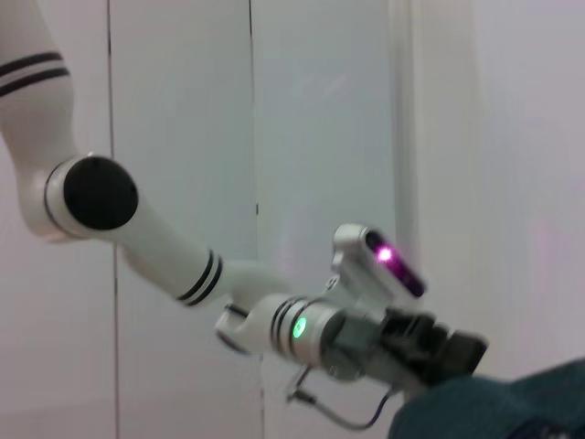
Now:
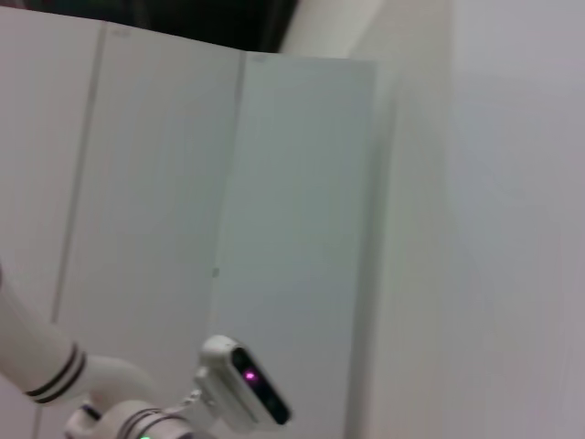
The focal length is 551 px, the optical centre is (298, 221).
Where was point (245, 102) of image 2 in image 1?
[257, 30]
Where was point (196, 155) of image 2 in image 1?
[219, 92]
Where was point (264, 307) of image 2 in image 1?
[310, 227]
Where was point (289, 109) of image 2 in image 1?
[302, 28]
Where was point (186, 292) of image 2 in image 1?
[233, 226]
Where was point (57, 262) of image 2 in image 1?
hidden
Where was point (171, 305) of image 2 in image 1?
[222, 240]
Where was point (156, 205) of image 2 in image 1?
[190, 148]
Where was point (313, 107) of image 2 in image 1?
[326, 22]
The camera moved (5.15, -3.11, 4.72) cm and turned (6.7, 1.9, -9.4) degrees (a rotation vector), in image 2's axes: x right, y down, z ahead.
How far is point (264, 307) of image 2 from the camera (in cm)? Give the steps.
Same point in image 1: (310, 227)
Lens distortion: small
With the camera's turn undone = (310, 227) rotated by (-6.7, -1.9, 9.4) degrees = (285, 292)
Parallax in x = 285 - 264 = 21 px
Pixels from centre = 285 - 298 = -13 px
Depth = (focal length * move right - pixels from centre * move ahead) / parallax = (551 * 5.15 - (-13) * 4.72) / 21 = (2837.65 - (-61.36)) / 21 = 2899.01 / 21 = 138.0 cm
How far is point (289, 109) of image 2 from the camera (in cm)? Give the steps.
Same point in image 1: (302, 28)
Lens distortion: small
With the camera's turn undone = (302, 28) rotated by (-6.7, -1.9, 9.4) degrees = (309, 99)
Parallax in x = 309 - 289 = 20 px
Pixels from centre = 309 - 298 = 11 px
Depth = (focal length * move right - pixels from centre * move ahead) / parallax = (551 * 5.15 - 11 * 4.72) / 20 = (2837.65 - 51.92) / 20 = 2785.73 / 20 = 139.3 cm
